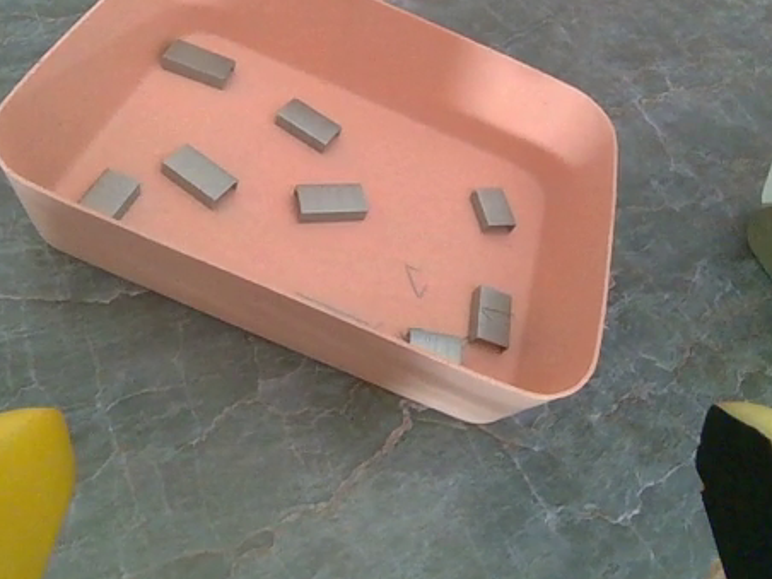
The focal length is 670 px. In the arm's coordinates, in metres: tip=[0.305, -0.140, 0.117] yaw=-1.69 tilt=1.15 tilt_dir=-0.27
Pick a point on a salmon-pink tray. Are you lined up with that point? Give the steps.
Salmon-pink tray: pixel (441, 118)
Spot straight below the gripper: (261, 573)
Gap right in the picture ~ 0.056 m
Gap up in the picture ~ 0.167 m
Picture right, in the arm's axes = (cos(yaw), sin(yaw)) = (cos(-1.69), sin(-1.69)) = (-0.119, -0.993)
Picture up, in the arm's axes = (-sin(yaw), cos(yaw)) = (0.993, -0.119)
Move = gap right * picture right + gap up * picture up = 0.056 * (-0.119, -0.993) + 0.167 * (0.993, -0.119) = (0.159, -0.075) m
Target = tip + move = (0.305, -0.140) + (0.159, -0.075) = (0.464, -0.215) m
Length of the move = sqrt(0.159**2 + (-0.075)**2) = 0.176 m
Lined up (within 0.02 m)? 0.176 >= 0.02, so no
